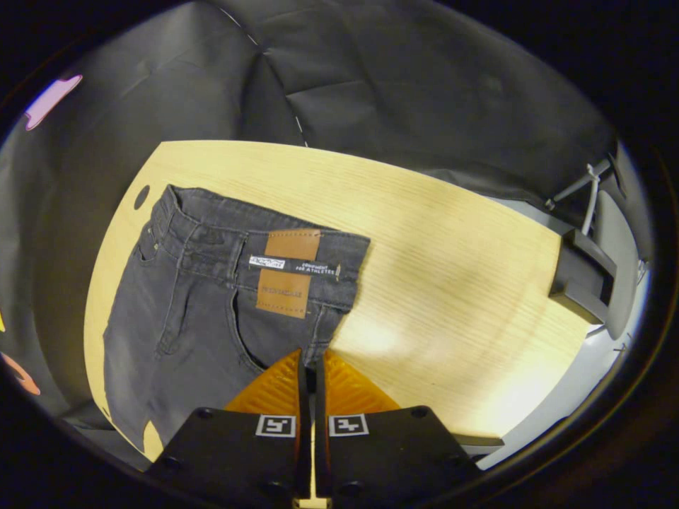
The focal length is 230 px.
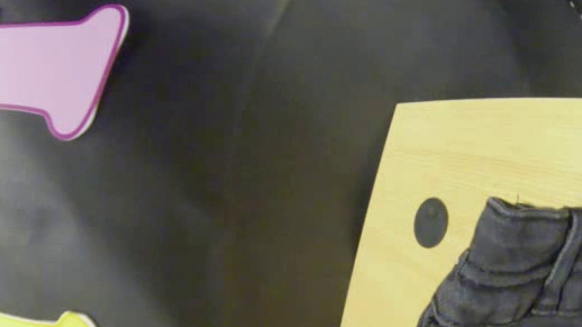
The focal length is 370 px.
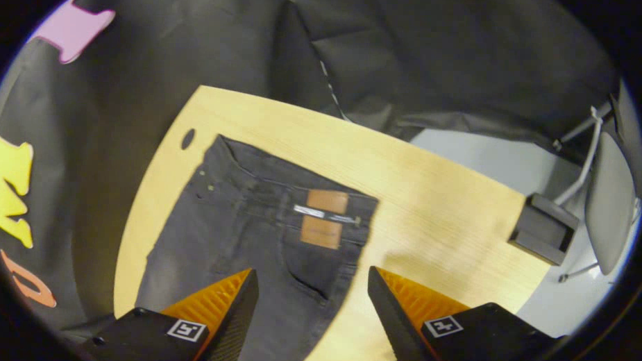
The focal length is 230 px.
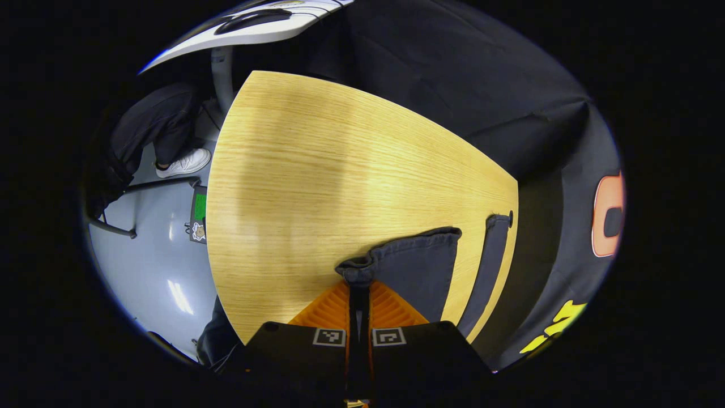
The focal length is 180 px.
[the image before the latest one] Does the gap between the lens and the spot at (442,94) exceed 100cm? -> no
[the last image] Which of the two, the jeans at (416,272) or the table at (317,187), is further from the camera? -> the jeans
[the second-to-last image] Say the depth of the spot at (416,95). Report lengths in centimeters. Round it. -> roughly 78cm
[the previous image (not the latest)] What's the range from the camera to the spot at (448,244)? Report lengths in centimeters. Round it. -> roughly 18cm
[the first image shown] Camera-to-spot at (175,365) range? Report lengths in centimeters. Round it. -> roughly 16cm
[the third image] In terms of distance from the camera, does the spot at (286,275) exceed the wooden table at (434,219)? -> yes
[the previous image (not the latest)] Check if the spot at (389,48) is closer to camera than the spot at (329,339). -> no
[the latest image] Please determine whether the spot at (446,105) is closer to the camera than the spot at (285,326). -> no
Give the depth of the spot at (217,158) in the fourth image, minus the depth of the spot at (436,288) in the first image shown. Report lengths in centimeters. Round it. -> -5cm
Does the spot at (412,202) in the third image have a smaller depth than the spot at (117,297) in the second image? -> yes
